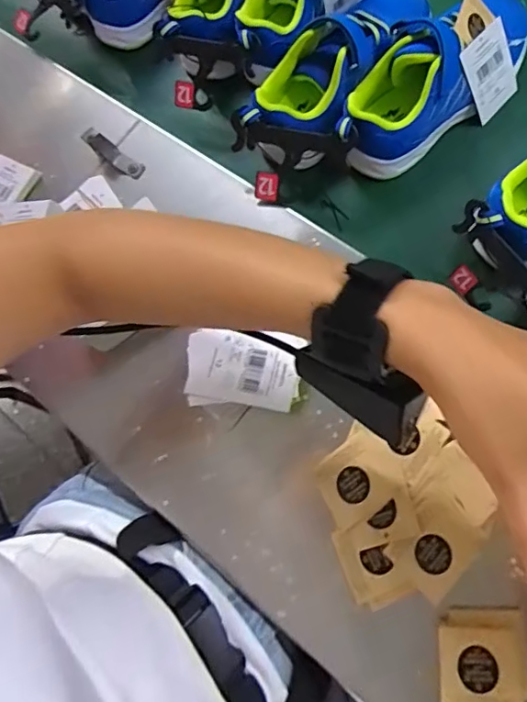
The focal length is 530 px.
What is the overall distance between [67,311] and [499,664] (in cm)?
31.9

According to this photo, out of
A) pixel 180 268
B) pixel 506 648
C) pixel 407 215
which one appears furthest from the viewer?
pixel 407 215

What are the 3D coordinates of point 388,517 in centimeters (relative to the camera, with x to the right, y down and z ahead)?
(8.5, 10.5, 36.6)

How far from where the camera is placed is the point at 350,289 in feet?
0.775

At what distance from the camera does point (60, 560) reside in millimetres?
364

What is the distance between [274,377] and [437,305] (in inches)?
6.83

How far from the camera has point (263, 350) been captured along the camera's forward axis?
1.280ft

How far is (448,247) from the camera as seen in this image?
0.434 metres

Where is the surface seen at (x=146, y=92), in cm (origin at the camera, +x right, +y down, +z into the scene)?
(-11.6, -25.9, 50.6)

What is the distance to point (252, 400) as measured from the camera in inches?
15.20

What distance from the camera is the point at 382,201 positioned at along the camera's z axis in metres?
0.441

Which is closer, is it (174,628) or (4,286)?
(4,286)

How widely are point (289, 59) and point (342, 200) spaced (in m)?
0.130

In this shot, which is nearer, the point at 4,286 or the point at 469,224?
the point at 4,286

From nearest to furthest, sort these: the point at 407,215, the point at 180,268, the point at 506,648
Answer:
the point at 180,268 < the point at 506,648 < the point at 407,215

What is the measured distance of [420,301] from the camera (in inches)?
9.07

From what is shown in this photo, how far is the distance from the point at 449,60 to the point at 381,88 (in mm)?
66

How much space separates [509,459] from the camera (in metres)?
0.223

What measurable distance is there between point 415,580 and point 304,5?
0.456 metres

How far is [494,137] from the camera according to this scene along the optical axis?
0.431 metres

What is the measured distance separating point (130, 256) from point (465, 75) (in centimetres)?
30.7

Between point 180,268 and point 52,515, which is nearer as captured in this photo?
point 180,268

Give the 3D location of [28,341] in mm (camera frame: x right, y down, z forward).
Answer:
(-117, -8, 289)
